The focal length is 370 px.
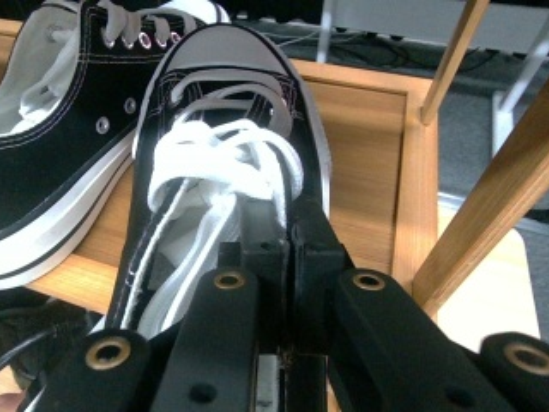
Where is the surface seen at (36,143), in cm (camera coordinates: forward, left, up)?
(14.3, 9.7, 2.6)

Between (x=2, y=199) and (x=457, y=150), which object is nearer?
(x=2, y=199)

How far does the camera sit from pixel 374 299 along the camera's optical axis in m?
0.068

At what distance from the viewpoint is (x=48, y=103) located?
173 mm

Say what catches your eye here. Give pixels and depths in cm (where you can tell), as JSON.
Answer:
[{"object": "matching sneaker", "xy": [6, 172], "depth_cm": 13.5}, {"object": "black-and-white sneaker", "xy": [220, 103]}, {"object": "rack post", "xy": [513, 172], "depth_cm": 10.5}]

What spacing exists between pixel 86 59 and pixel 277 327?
5.78 inches

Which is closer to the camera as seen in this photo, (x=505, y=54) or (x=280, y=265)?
(x=280, y=265)

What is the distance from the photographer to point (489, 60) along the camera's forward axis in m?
1.853

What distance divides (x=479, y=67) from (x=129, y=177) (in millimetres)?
2011

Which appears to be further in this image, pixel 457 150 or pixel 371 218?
pixel 457 150

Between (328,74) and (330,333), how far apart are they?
24.3cm

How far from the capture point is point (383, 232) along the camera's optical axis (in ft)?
0.636

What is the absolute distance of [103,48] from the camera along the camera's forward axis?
0.550 ft

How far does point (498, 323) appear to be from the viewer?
367mm

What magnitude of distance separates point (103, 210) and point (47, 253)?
43 mm

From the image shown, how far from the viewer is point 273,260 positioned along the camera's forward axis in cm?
7.9

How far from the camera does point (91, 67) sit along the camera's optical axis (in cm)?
16.2

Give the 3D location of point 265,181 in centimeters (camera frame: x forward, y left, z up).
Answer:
(10.2, 0.3, 0.7)
